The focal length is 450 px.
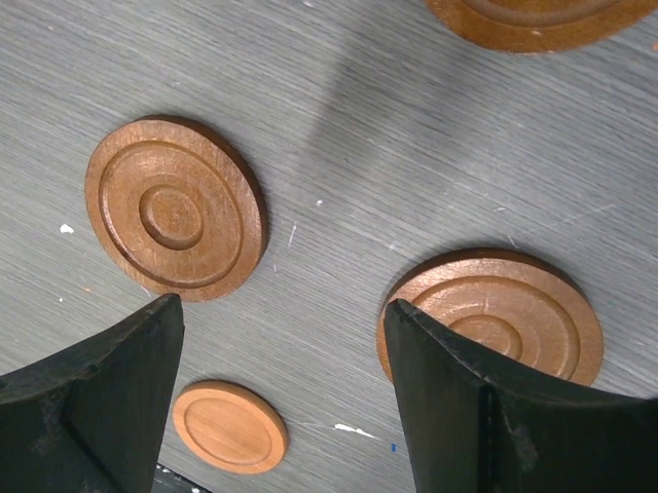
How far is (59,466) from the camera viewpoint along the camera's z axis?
67mm

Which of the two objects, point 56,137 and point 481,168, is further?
point 56,137

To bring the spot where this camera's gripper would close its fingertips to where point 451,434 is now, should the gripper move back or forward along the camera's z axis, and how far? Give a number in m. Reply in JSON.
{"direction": "back", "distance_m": 0.057}

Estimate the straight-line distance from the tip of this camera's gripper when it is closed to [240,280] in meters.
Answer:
0.109

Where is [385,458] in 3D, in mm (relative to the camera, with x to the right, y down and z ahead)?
(38, 147, 309)

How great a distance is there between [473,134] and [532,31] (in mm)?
45

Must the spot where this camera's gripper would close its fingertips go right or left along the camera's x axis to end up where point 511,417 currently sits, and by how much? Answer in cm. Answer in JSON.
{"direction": "right", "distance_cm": 4.3}

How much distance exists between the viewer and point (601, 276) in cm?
22.1

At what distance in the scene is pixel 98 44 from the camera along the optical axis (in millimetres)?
216

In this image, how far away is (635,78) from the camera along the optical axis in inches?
7.17

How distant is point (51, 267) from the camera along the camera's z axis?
29.3 centimetres

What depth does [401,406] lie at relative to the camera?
0.130 m

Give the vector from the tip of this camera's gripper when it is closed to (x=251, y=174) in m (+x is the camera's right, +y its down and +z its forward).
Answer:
(-0.025, -0.057, 0.080)

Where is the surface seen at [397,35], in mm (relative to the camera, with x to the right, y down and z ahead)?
(28, -89, 190)

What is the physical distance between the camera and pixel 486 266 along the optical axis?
8.58 inches

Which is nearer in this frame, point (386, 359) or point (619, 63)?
point (619, 63)

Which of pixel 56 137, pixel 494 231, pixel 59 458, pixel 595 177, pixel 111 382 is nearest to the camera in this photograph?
pixel 59 458

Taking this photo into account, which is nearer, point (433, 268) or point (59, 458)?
point (59, 458)

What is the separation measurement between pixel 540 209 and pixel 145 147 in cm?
19.5

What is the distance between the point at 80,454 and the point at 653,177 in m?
0.227

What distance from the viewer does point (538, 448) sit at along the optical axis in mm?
61

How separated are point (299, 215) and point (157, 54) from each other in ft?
0.349

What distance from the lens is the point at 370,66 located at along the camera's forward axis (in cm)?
19.8

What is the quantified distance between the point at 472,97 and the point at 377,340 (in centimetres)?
13.2

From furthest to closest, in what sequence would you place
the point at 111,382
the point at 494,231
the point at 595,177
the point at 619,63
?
the point at 494,231, the point at 595,177, the point at 619,63, the point at 111,382

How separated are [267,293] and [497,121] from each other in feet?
0.498

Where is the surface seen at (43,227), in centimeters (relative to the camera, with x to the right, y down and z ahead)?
(-18.9, -1.3, 27.8)
